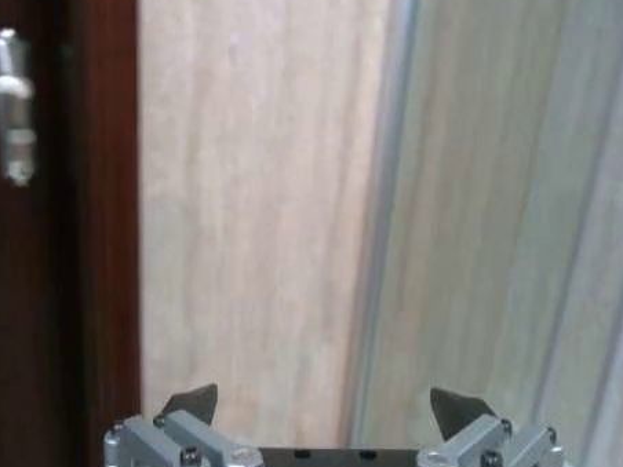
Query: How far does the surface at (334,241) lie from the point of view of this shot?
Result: It's about 0.916m away.
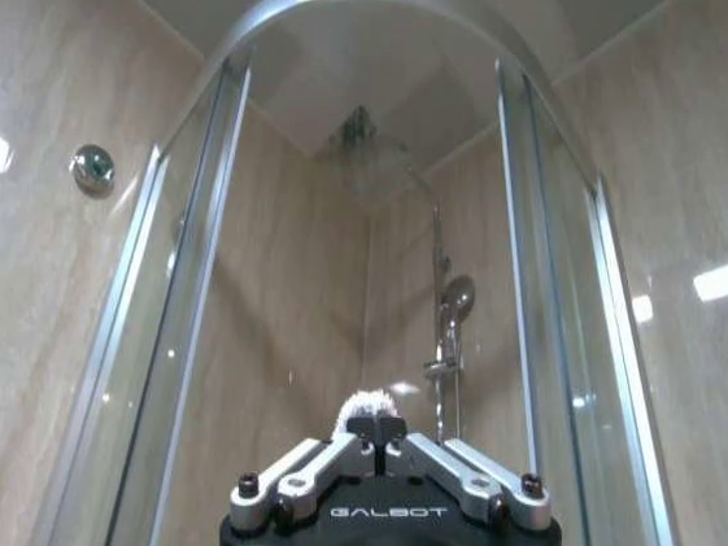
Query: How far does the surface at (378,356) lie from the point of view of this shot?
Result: It's about 1.565m away.
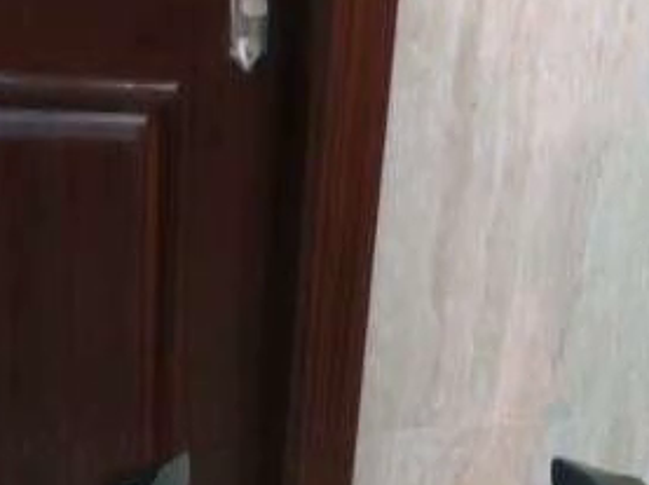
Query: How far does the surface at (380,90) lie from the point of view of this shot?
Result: It's about 0.735m away.
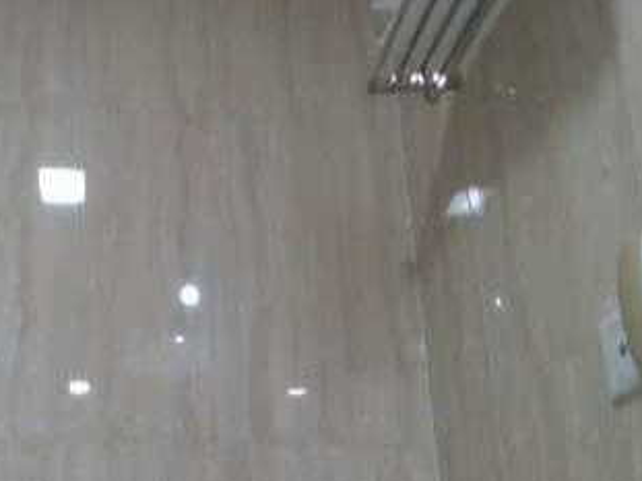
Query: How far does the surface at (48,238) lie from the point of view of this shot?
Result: It's about 1.415m away.
